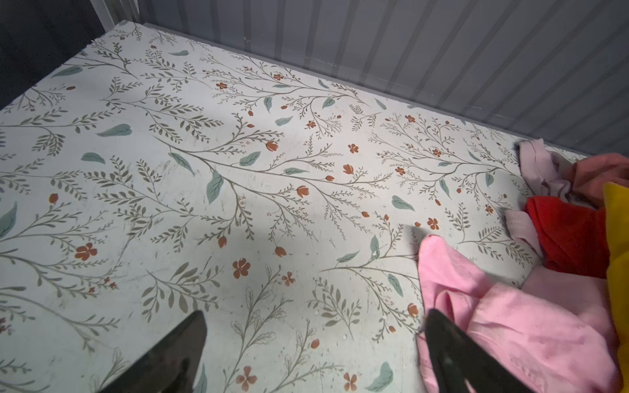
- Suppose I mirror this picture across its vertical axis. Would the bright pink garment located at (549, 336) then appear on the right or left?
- Left.
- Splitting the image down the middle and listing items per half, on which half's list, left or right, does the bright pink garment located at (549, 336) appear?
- Right.
